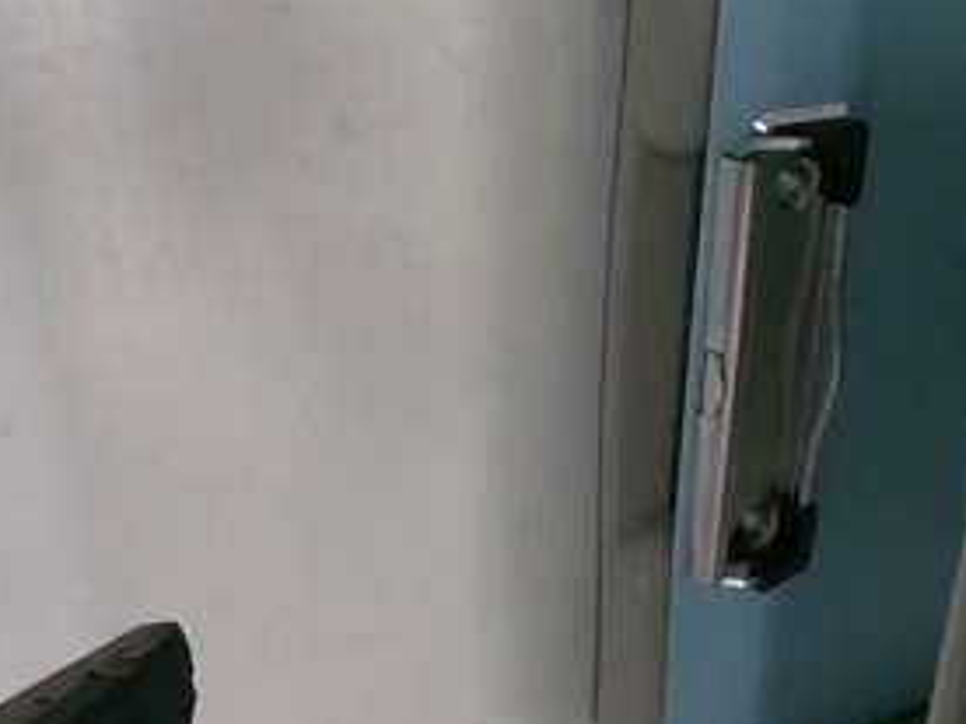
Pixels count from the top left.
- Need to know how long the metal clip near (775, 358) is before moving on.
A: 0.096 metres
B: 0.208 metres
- A
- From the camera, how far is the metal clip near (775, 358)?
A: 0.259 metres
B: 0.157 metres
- A
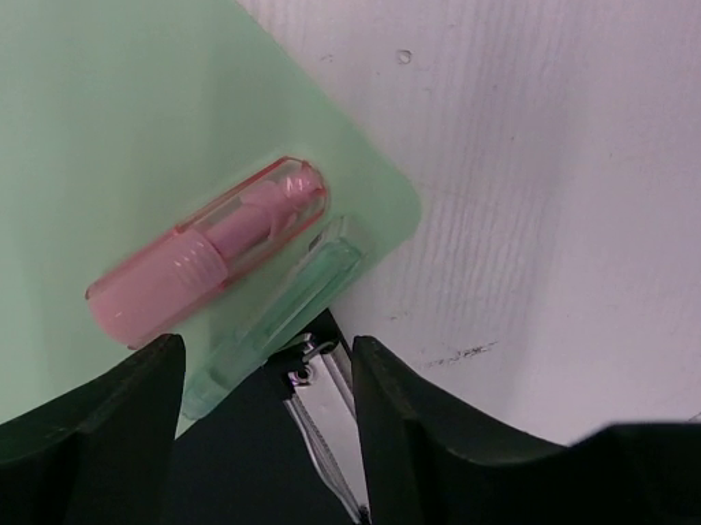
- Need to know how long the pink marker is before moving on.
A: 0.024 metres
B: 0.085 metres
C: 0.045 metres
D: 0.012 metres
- B
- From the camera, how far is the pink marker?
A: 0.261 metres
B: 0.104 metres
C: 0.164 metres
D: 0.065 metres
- C
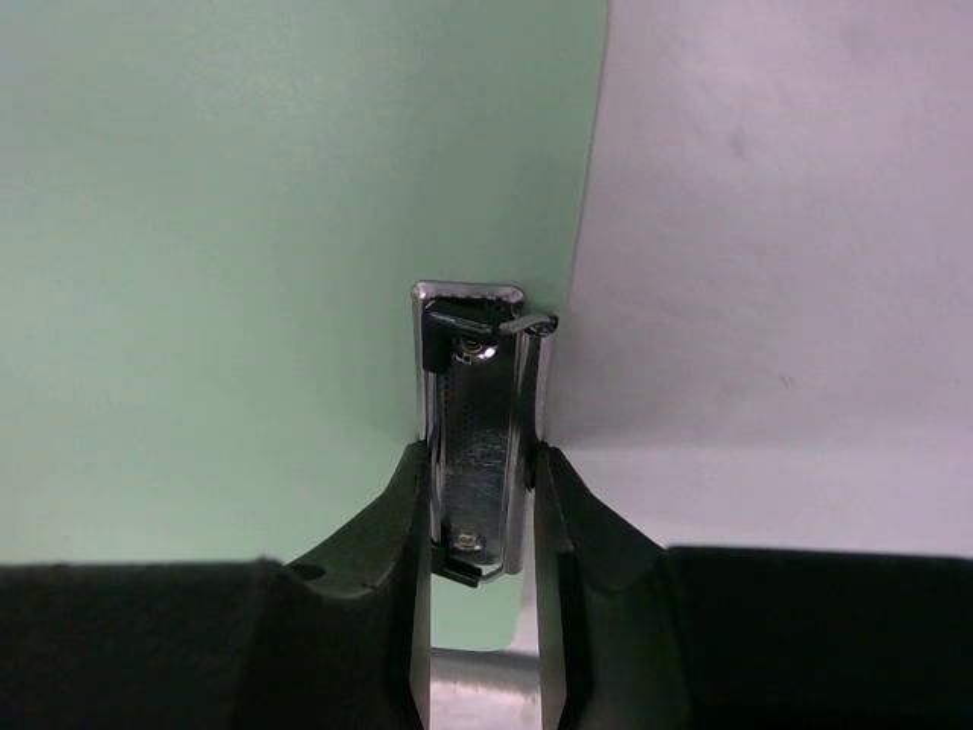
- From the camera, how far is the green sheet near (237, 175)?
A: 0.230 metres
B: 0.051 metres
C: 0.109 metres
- C
